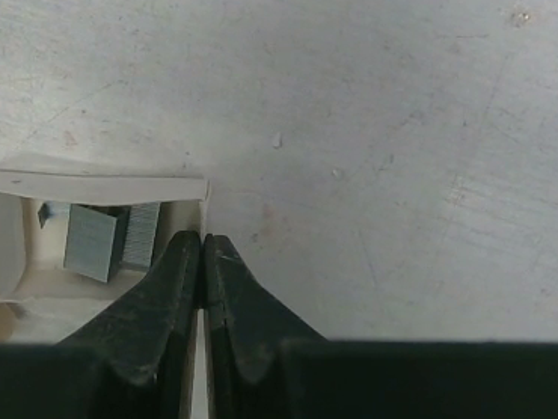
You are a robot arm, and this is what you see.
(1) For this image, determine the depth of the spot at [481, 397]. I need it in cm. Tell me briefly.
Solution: The spot at [481, 397] lies at roughly 3.4cm from the camera.
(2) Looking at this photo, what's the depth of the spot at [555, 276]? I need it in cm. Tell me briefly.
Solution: The spot at [555, 276] sits 16.9cm from the camera.
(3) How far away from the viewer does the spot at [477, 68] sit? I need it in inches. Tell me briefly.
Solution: The camera sees the spot at [477, 68] at a depth of 5.7in.
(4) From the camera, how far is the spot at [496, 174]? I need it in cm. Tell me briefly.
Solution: The spot at [496, 174] is at a depth of 15.5cm.
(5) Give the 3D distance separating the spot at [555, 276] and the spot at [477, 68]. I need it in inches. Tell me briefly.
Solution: The estimated distance from the spot at [477, 68] to the spot at [555, 276] is 2.5in.
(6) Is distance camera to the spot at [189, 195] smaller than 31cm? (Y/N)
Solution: Y
